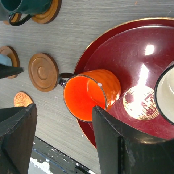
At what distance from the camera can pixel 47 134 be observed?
49.3 cm

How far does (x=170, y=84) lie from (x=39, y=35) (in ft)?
1.056

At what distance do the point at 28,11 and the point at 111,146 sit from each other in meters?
0.330

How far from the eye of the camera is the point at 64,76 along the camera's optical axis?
36.3 centimetres

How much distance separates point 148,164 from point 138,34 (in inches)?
10.67

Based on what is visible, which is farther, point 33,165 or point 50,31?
point 33,165

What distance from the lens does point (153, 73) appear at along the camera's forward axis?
294 mm

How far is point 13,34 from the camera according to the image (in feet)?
1.498

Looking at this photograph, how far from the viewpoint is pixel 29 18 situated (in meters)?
0.408

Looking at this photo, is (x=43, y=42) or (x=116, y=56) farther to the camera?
(x=43, y=42)

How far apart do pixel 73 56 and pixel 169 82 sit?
0.657ft

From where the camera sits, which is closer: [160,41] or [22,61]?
[160,41]

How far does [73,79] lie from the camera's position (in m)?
0.288

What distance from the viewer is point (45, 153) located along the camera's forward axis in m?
0.525

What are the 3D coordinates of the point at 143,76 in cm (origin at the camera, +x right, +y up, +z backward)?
(10.2, 1.8, -30.4)

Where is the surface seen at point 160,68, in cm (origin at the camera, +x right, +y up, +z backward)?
(12.5, 3.1, -28.7)

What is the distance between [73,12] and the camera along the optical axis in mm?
342
